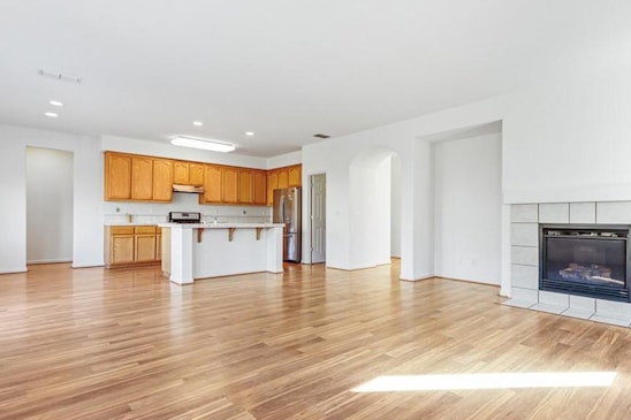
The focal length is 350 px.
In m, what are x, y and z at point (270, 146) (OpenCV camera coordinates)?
(-1.04, -1.44, 8.00)

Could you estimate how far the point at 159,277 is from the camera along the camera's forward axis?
19.4ft

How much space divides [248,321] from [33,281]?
14.4ft

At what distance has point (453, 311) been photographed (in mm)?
3834

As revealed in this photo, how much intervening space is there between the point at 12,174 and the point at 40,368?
5.86 m

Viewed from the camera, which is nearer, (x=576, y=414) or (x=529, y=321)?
(x=576, y=414)

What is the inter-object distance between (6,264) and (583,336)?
870 cm

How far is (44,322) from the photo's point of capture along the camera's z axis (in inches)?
131

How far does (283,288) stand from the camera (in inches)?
197

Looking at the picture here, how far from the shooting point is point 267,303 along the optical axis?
413cm

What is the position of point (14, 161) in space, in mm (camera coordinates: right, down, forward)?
(-5621, -896, 6468)

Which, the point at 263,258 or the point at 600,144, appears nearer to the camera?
the point at 600,144

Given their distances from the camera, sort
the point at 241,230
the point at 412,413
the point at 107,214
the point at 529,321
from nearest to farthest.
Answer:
1. the point at 412,413
2. the point at 529,321
3. the point at 241,230
4. the point at 107,214

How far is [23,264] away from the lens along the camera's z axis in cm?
651

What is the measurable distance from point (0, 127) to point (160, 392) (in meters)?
7.00

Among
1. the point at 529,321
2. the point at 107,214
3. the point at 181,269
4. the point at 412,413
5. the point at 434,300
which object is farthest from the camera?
the point at 107,214

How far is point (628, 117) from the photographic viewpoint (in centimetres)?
364

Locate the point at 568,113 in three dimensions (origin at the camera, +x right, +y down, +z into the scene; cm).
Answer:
(290, -110, 403)

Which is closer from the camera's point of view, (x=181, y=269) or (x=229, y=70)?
(x=229, y=70)

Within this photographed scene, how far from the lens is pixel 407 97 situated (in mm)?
4738

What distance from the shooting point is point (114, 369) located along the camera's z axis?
230 cm

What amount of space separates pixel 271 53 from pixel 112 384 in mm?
3073

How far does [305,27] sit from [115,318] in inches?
131
